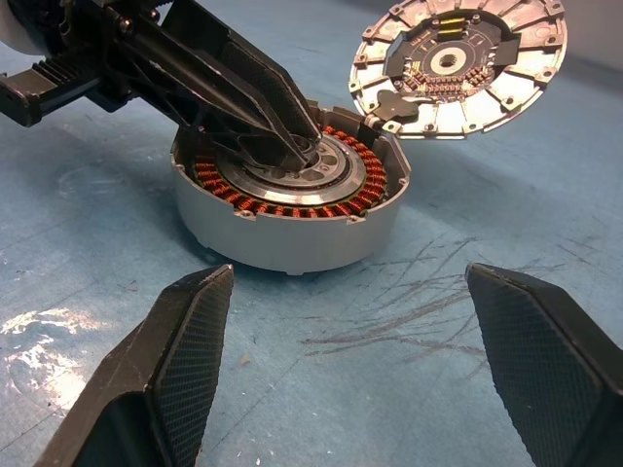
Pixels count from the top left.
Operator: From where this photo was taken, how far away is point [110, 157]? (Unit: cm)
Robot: 19.0
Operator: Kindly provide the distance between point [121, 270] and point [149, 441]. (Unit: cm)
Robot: 9.3
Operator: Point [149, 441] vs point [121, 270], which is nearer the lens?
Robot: point [149, 441]
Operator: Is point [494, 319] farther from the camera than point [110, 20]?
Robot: No
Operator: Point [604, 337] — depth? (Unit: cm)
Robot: 6.5
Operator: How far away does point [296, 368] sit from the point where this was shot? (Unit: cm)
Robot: 12.1
